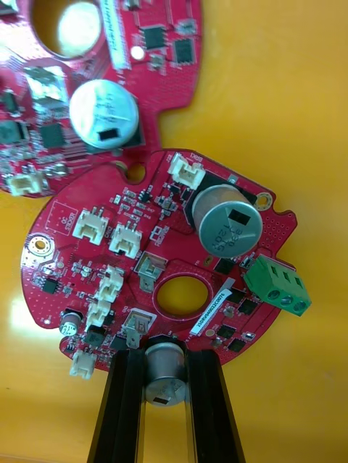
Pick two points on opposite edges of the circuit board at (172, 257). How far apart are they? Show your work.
Physical span ≈ 8.4 cm
Endpoints: (21, 266), (277, 252)
Span in pixels = √((277 - 21)² + (266 - 252)²) = 256 px
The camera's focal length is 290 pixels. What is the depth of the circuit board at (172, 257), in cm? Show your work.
Distance from the camera = focal length × physical span / span in pixels = 290 × 8.4 / 256 = 9.5 cm
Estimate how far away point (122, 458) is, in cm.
6.5
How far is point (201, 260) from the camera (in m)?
0.094
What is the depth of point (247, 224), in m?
0.076
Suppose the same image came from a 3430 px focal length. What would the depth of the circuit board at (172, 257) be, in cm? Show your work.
Distance from the camera = focal length × physical span / span in pixels = 3430 × 8.4 / 256 = 112.5 cm
